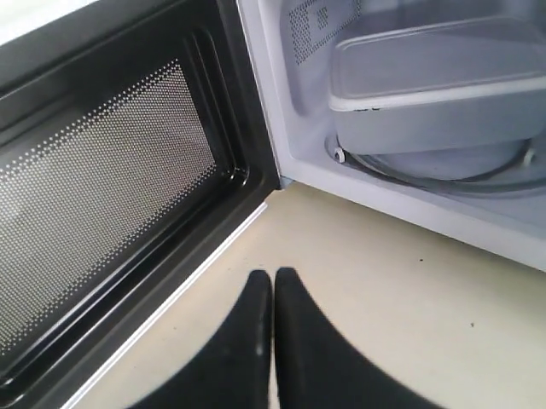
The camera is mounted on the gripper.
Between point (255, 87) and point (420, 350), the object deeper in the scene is point (255, 87).
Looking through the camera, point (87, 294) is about 37 cm away.
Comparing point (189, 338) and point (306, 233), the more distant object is point (306, 233).
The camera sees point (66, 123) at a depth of 32 cm.
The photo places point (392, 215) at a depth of 40 cm.
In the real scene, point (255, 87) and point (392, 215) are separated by 18 cm, point to point.
